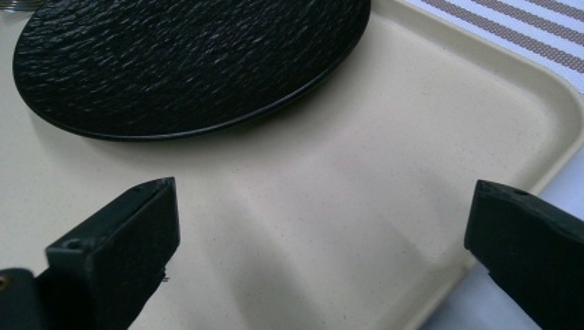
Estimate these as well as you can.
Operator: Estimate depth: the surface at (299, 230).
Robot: 12.4 cm
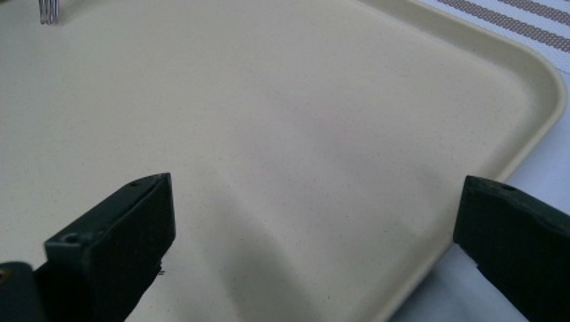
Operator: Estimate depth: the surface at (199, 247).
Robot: 11.9 cm
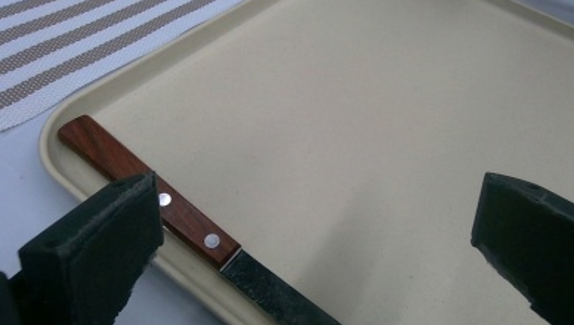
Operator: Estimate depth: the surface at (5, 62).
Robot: 17.8 cm
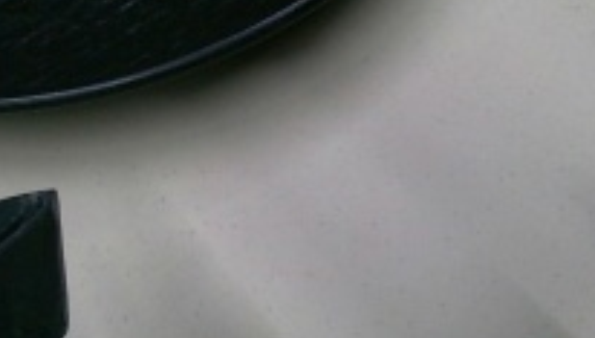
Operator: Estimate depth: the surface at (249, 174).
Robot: 13.9 cm
